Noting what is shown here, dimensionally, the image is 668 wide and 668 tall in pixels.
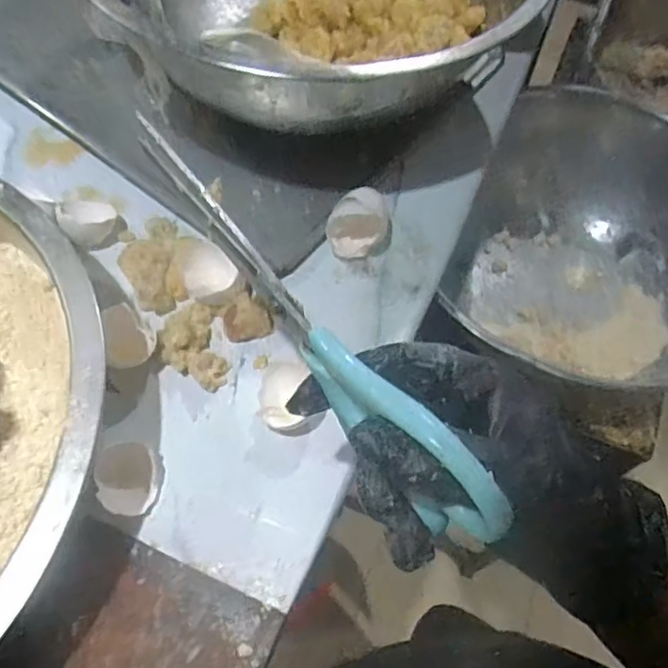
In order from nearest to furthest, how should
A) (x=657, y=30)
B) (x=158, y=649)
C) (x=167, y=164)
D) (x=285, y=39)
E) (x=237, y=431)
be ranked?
(x=158, y=649), (x=237, y=431), (x=167, y=164), (x=285, y=39), (x=657, y=30)

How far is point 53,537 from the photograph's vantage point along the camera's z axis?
0.287 metres

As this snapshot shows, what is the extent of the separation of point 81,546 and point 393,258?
0.281 meters

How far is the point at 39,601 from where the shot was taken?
34.2 centimetres

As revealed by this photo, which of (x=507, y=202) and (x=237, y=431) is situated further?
(x=507, y=202)

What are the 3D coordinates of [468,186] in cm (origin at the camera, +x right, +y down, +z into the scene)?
(10.9, -12.0, 50.1)

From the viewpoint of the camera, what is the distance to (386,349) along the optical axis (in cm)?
26.0

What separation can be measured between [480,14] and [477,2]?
30 millimetres

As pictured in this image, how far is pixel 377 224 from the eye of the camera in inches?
16.88

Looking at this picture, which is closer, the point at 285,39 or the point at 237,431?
the point at 237,431

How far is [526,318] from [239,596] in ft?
1.281

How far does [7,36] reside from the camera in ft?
1.734

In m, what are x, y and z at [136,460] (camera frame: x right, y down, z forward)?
(-0.117, 0.075, 0.364)

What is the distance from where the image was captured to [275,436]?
0.389 meters

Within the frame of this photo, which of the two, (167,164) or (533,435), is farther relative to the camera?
(167,164)

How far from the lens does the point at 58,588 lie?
0.343m

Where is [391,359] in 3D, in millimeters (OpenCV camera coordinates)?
(24, 11, 257)

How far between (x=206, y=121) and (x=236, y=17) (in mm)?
137

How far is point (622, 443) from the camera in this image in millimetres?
545

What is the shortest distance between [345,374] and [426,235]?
26.6 cm

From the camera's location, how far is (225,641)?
1.099ft

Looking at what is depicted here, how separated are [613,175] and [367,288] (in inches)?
12.98

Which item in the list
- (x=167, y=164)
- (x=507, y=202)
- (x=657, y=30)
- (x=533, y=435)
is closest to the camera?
(x=533, y=435)
